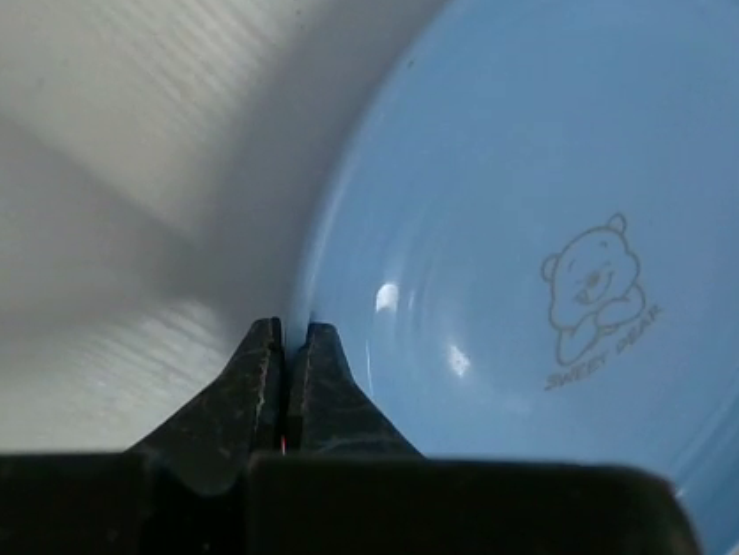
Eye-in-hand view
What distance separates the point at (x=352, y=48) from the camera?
5.8 inches.

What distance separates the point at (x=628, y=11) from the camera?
6.4 inches.

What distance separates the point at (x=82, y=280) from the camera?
5.6 inches.

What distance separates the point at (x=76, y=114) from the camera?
5.1 inches.

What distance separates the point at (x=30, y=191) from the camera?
5.2 inches.

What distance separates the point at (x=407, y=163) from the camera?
6.0 inches.

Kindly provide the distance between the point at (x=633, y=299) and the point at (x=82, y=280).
~5.8 inches

